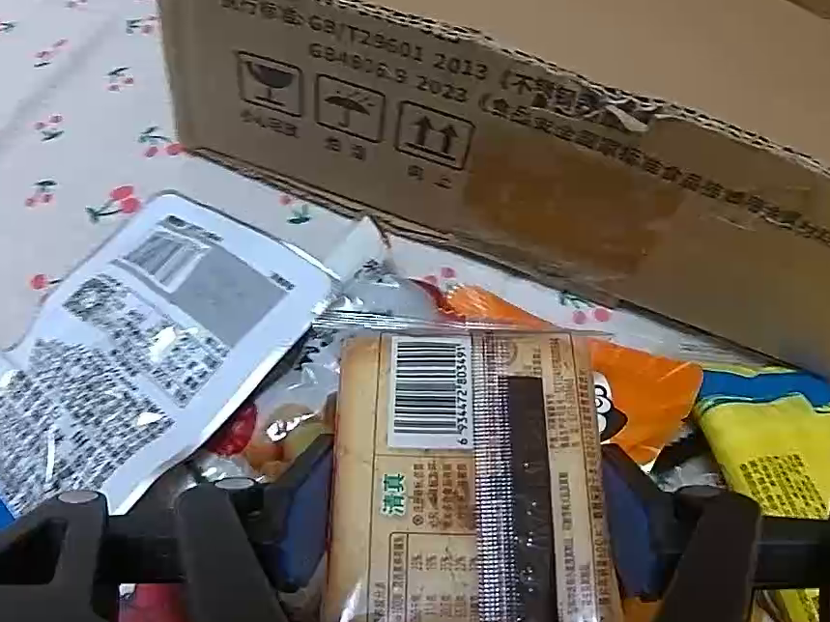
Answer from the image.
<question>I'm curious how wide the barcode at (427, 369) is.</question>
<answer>15 millimetres.</answer>
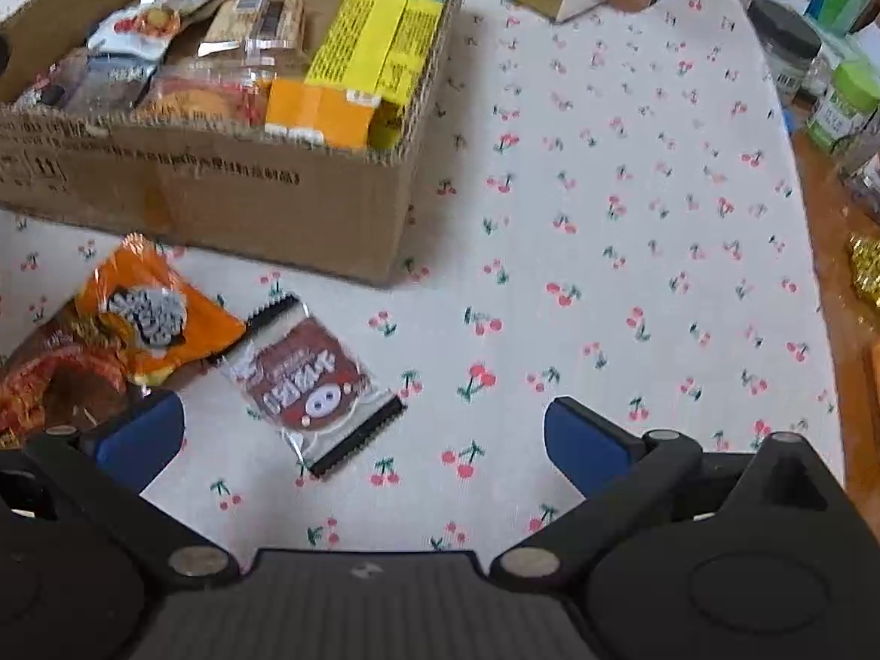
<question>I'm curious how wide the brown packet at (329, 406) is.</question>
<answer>45 millimetres.</answer>
